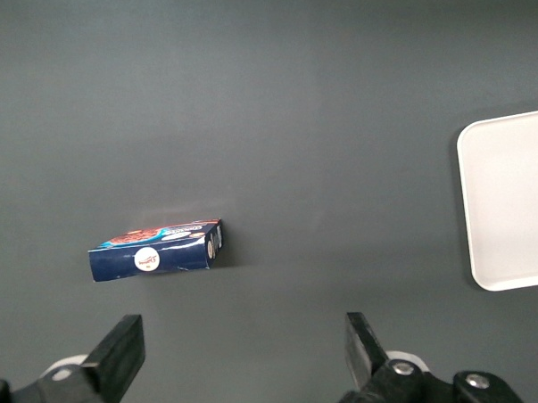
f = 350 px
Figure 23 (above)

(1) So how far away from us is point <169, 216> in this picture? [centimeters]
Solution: About 52.3 cm from the camera.
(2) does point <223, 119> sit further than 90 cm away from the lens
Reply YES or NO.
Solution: NO
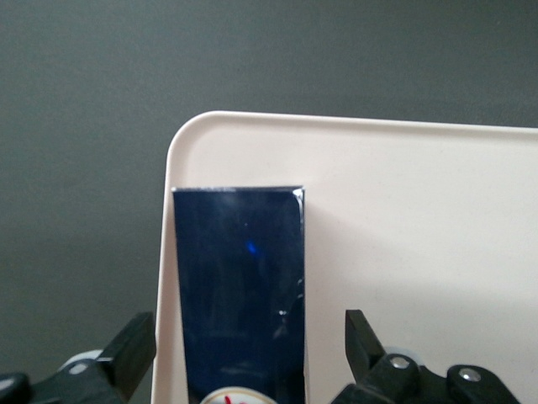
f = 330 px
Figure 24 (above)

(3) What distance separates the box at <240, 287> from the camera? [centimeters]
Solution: Close to 15.1 cm.
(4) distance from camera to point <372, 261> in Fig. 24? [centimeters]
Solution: That's 21.6 cm.
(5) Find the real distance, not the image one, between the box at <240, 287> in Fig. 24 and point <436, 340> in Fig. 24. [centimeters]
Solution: I'd say 14.6 cm.
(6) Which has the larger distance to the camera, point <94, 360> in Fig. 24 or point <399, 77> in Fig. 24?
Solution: It would be point <399, 77> in Fig. 24.
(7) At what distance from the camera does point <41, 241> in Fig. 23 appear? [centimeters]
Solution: I'd say 52.2 cm.
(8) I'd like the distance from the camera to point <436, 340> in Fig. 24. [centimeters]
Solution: 21.3 cm or so.
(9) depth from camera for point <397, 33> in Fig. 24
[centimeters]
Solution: It's about 22.0 cm away.
